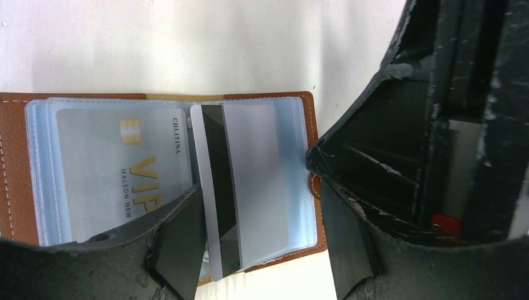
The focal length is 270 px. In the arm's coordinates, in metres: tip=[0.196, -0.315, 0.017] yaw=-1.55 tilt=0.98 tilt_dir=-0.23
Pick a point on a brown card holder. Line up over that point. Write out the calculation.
Brown card holder: pixel (17, 209)
Going straight down, the gripper lands at: (265, 184)
Gap right in the image ≈ -0.110 m
Gap up in the image ≈ -0.007 m
Image right, in the arm's axes = (cos(yaw), sin(yaw)) = (cos(-1.55), sin(-1.55)) = (0.021, -1.000)
Image up, in the arm's axes = (-sin(yaw), cos(yaw)) = (1.000, 0.021)
Move = gap right × image right + gap up × image up = -0.110 × (0.021, -1.000) + (-0.007) × (1.000, 0.021) = (-0.009, 0.110) m
New position = tip + move = (0.196, -0.315) + (-0.009, 0.110) = (0.187, -0.205) m
Distance to move = √((-0.009)² + 0.110²) = 0.110 m
Already lined up (within 0.02 m)? 0.110 ≥ 0.02, so no
